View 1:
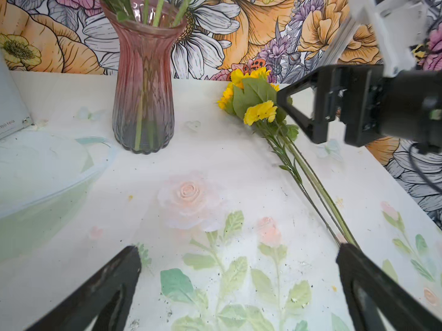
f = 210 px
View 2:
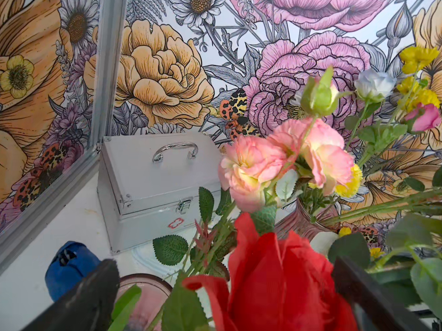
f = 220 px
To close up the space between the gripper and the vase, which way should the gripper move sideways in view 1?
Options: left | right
left
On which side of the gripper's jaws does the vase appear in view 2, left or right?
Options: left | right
right
